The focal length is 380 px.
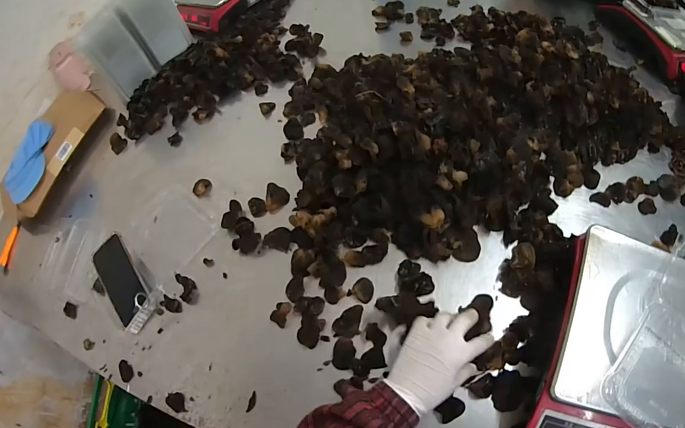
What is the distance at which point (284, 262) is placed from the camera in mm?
558

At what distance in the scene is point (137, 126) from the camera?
85.7 centimetres

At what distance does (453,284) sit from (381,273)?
0.333ft

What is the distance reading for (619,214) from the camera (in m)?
0.495

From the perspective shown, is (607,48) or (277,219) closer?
(277,219)

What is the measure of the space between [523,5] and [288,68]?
837 millimetres

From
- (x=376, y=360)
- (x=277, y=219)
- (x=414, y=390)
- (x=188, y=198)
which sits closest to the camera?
(x=414, y=390)

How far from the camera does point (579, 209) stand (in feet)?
1.693

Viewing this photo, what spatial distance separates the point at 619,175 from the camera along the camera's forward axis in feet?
1.741

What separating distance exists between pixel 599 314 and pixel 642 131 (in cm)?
47.4

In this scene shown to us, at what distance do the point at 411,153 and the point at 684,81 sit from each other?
803 millimetres

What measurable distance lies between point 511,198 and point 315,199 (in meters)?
0.297

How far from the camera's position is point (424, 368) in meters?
0.362

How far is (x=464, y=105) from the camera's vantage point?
1.949ft

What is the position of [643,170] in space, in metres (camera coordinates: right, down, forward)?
(0.545, -0.092, 0.522)

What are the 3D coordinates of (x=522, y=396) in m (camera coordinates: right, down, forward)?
(0.217, 0.230, 0.386)

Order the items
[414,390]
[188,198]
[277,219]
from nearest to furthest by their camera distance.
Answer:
1. [414,390]
2. [277,219]
3. [188,198]

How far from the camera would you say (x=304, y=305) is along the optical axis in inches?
19.64

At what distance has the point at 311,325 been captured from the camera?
486 millimetres

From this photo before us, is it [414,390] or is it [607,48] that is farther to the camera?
[607,48]

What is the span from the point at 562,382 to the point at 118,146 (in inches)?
40.60

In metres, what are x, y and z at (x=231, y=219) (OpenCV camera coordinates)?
(-0.185, 0.006, 0.604)

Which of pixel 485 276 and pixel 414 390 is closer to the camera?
pixel 414 390
